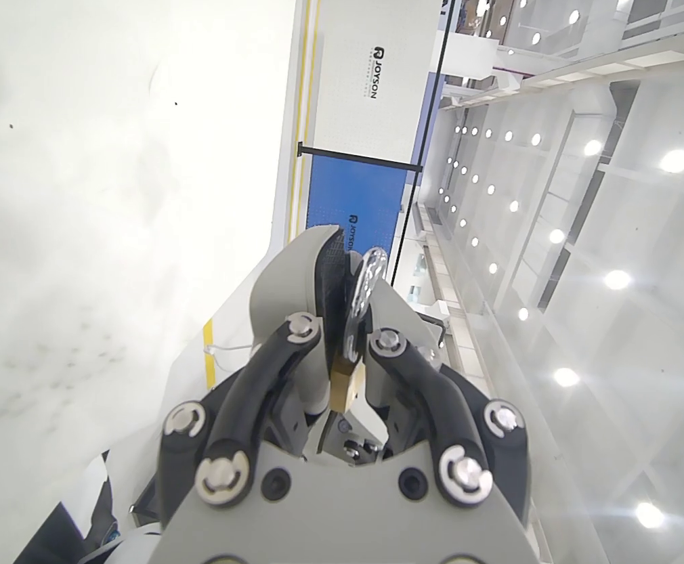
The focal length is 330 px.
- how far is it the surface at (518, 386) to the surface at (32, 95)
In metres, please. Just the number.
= 9.91
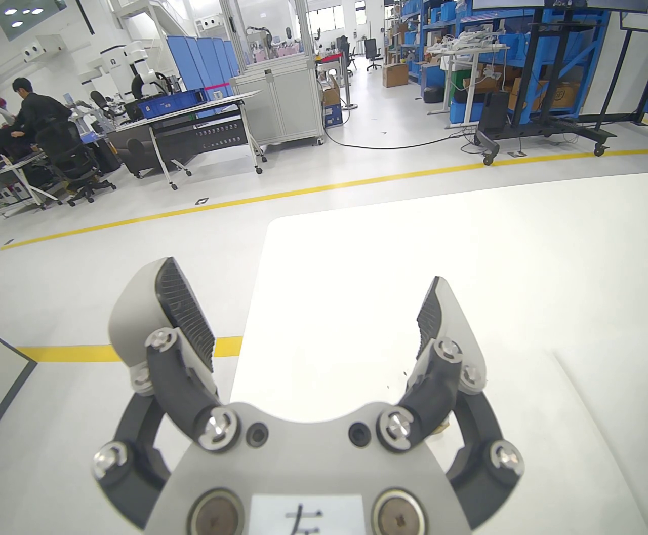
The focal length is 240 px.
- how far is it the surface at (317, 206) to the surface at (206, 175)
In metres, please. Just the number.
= 1.72
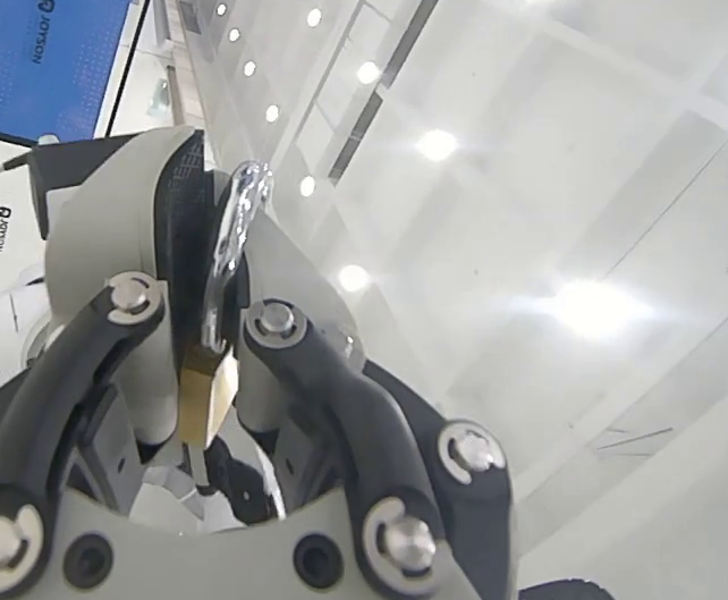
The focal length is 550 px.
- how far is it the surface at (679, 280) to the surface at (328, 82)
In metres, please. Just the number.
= 5.93
